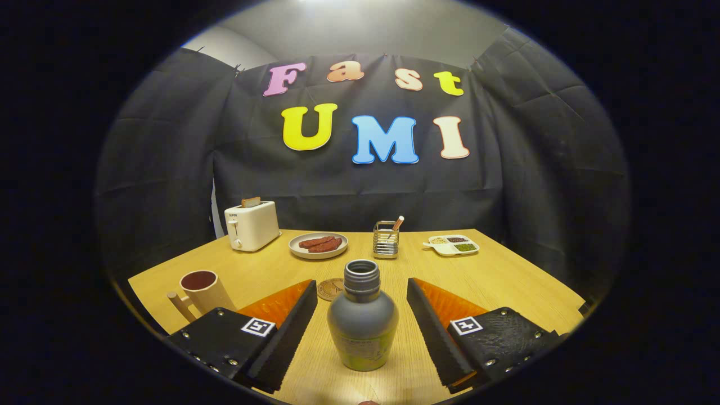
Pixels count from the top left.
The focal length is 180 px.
the round brown coaster at pixel (329, 288) depth estimate ... 34.5 cm.
distance camera to pixel (341, 256) ... 51.4 cm.
sensor-to-white toaster at pixel (251, 225) distance ... 53.7 cm.
d(the white toaster at pixel (251, 225), the divided tray at pixel (451, 244)) ... 65.2 cm.
the wooden worktop at pixel (506, 281) depth (from camera) ... 29.2 cm.
farther of the divided tray at pixel (451, 244) and pixel (298, 274) ... The divided tray at pixel (451, 244).
far object pixel (502, 159) vs pixel (253, 249) ... Pixel (502, 159).
Distance (pixel (253, 249), the wooden worktop at pixel (506, 281)) ... 74.2 cm.
